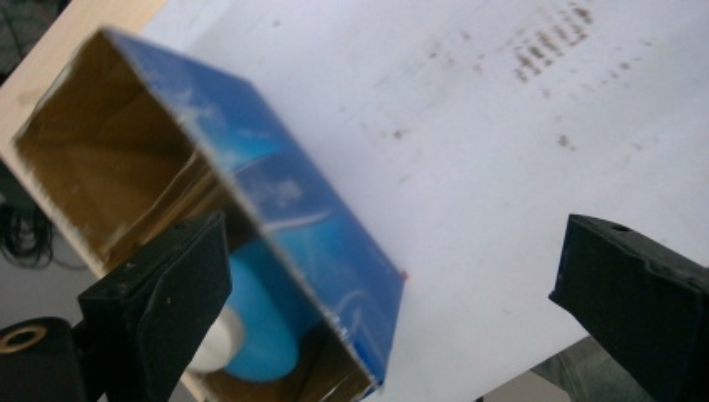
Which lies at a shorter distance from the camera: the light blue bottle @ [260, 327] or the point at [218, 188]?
light blue bottle @ [260, 327]
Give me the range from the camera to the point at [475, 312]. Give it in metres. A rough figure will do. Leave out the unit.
0.35
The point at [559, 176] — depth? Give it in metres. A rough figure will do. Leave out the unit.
0.32
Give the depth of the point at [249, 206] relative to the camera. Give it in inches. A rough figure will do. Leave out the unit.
8
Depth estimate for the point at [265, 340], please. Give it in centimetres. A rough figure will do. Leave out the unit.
20
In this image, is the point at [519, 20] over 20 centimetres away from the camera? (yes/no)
Yes.
